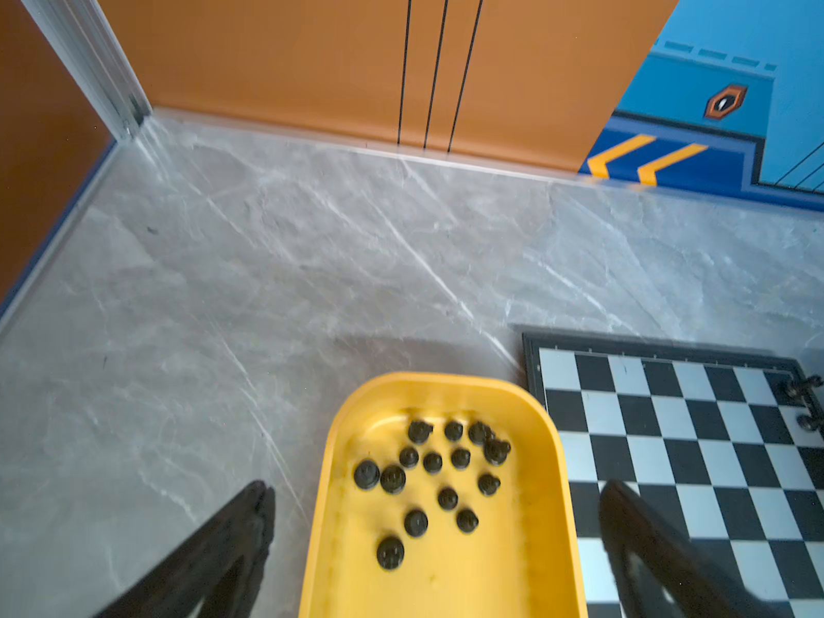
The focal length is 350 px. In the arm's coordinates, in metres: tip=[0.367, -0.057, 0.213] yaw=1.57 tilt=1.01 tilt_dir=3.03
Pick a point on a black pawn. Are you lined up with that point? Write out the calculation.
Black pawn: at (368, 473)
Where the gripper would land if it went straight down: (389, 515)
Error right in the image ≈ -0.018 m
Error up in the image ≈ 0.026 m
Image right, in the arm's axes = (cos(yaw), sin(yaw)) = (cos(1.57), sin(1.57)) = (0.001, 1.000)
Image up, in the arm's axes = (-sin(yaw), cos(yaw)) = (-1.000, 0.001)
Move = error right × image right + error up × image up = -0.018 × (0.001, 1.000) + 0.026 × (-1.000, 0.001) = (-0.026, -0.018) m
Goal = tip + move = (0.367, -0.057) + (-0.026, -0.018) = (0.341, -0.075) m
Length of the move = √((-0.026)² + (-0.018)²) = 0.032 m
Lined up (within 0.02 m)? 0.032 ≥ 0.02, so no
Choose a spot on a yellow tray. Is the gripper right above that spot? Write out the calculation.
Yellow tray: at (498, 571)
Where the gripper would land if it went straight down: (389, 515)
Error right in the image ≈ 0.083 m
Error up in the image ≈ -0.035 m
Image right, in the arm's axes = (cos(yaw), sin(yaw)) = (cos(1.57), sin(1.57)) = (0.001, 1.000)
Image up, in the arm's axes = (-sin(yaw), cos(yaw)) = (-1.000, 0.001)
Move = error right × image right + error up × image up = 0.083 × (0.001, 1.000) + (-0.035) × (-1.000, 0.001) = (0.035, 0.083) m
Goal = tip + move = (0.367, -0.057) + (0.035, 0.083) = (0.402, 0.026) m
Length of the move = √(0.035² + 0.083²) = 0.090 m
Lined up (within 0.02 m)? 0.090 ≥ 0.02, so no
